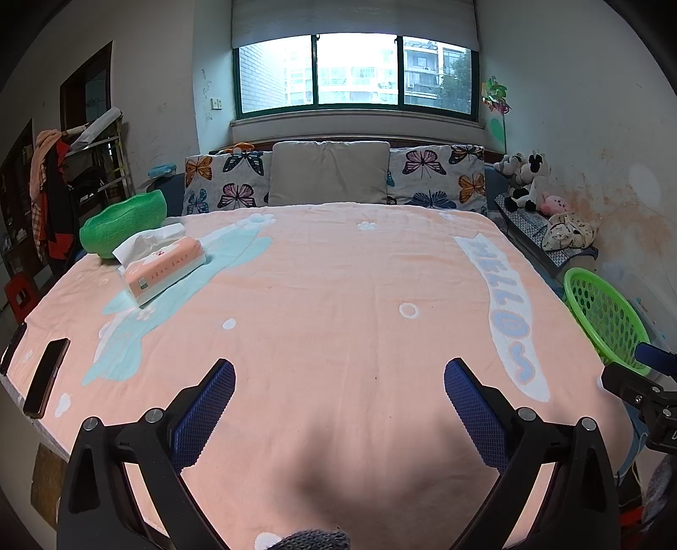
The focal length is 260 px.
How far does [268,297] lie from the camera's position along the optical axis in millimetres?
352

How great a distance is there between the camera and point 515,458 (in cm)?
4.3

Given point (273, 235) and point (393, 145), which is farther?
point (393, 145)

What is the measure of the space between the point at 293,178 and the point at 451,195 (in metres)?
0.781

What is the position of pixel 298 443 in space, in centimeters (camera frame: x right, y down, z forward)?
(-3.2, 12.9, 18.9)

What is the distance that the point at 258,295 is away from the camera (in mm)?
357

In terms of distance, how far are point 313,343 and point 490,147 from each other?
2.111m

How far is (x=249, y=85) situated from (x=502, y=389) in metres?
2.466

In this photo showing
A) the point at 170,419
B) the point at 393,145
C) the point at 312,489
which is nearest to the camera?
the point at 170,419

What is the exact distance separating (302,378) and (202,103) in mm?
1825

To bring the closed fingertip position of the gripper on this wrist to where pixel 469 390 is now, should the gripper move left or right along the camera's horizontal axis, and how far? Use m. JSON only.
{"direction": "right", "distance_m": 0.048}

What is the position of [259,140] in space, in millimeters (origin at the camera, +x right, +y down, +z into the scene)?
(-616, -1177, 1769)

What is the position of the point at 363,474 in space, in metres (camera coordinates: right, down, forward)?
(0.021, 0.145, 0.164)

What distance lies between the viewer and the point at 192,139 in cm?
126.1

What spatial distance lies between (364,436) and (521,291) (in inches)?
13.14

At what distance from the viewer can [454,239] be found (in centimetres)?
49.0

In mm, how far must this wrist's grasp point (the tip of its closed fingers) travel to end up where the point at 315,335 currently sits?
166

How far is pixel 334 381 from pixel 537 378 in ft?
0.760

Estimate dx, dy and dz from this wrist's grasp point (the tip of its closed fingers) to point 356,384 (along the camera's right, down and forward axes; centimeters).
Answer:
(1.9, 5.7, 10.6)

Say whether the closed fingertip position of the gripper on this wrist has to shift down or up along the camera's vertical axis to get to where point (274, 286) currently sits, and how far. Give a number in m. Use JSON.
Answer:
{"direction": "up", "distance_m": 0.037}

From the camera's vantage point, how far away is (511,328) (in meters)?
0.284

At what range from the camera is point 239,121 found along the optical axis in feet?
5.518

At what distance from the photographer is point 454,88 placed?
153.6 centimetres

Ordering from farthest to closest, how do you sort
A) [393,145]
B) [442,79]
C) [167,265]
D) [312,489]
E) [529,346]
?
[442,79] → [393,145] → [167,265] → [529,346] → [312,489]

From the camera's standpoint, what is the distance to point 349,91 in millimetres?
1662

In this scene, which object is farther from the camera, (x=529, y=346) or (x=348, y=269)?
(x=348, y=269)

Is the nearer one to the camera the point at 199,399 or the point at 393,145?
the point at 199,399
